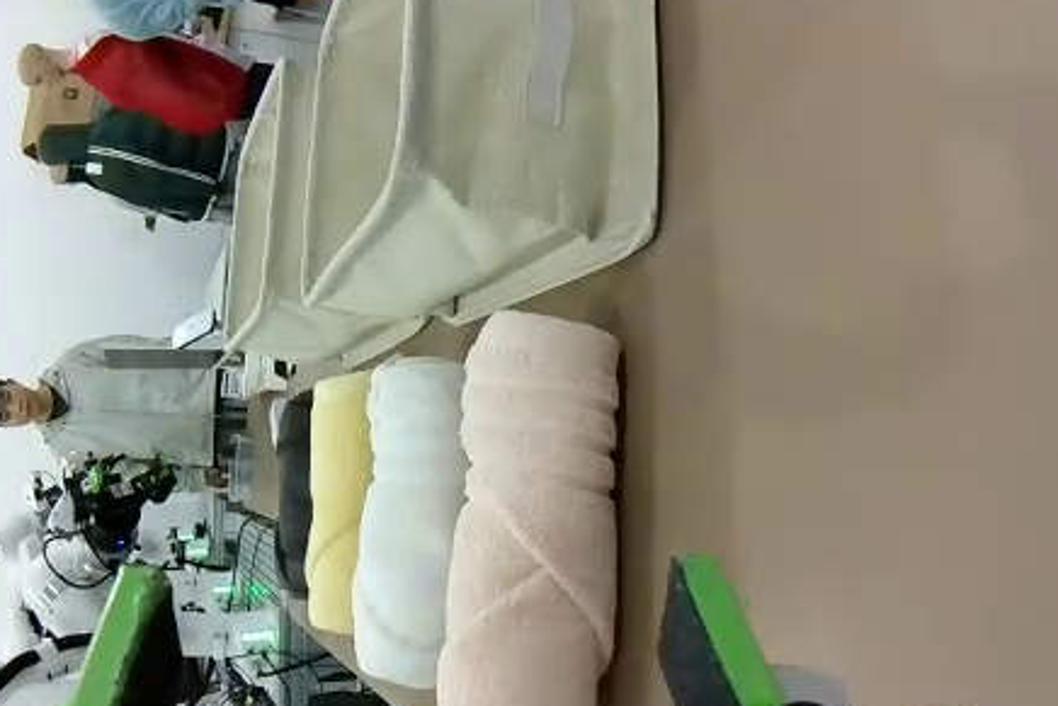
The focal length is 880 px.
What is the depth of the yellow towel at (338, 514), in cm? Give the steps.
Actual size: about 20.9 cm
Edges: (334, 632), (343, 377)
Apparent size = sqrt((343 - 334)^2 + (632 - 377)^2) = 255 px
Depth = focal length * actual size / apparent size = 880 * 20.9 / 255 = 72.1 cm
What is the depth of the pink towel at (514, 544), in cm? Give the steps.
Actual size: about 7.5 cm
Edges: (458, 539), (615, 553)
Apparent size = sqrt((615 - 458)^2 + (553 - 539)^2) = 158 px
Depth = focal length * actual size / apparent size = 880 * 7.5 / 158 = 41.8 cm
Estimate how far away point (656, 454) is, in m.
0.398
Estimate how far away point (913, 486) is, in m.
0.254
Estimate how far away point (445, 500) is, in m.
0.535
